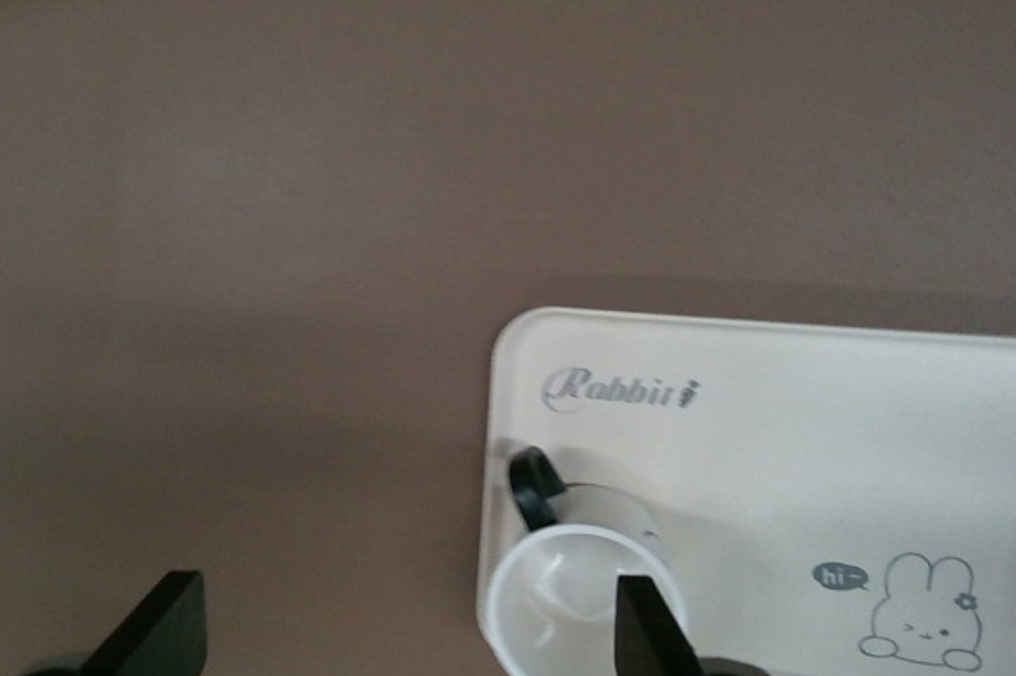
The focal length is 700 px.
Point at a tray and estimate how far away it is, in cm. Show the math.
Location: (826, 473)
Opposite edges: (750, 662), (772, 324)
Apparent size = √((772 − 750)² + (662 − 324)²) = 339 px
True size ≈ 19.4 cm
Depth = focal length × true size / apparent size = 700 × 19.4 / 339 = 40.1 cm
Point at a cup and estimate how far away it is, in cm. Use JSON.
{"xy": [549, 604], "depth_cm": 42.1}
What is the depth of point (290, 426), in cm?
45.5
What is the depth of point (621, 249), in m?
0.397
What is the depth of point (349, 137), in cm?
42.9
